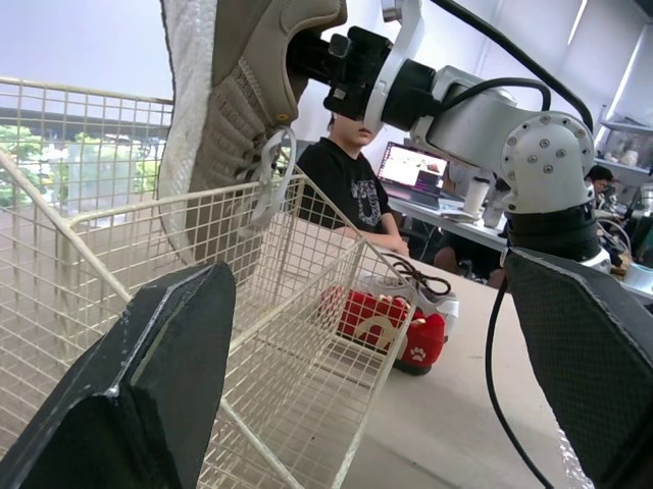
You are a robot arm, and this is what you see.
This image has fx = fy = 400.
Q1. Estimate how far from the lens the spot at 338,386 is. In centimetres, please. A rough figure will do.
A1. About 39 centimetres.

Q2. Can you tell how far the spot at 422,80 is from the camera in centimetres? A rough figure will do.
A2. Estimated at 26 centimetres.

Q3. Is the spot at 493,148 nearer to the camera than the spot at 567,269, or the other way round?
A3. The spot at 567,269 sits closer.

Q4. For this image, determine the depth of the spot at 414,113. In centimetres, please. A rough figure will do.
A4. 27 centimetres from the camera.

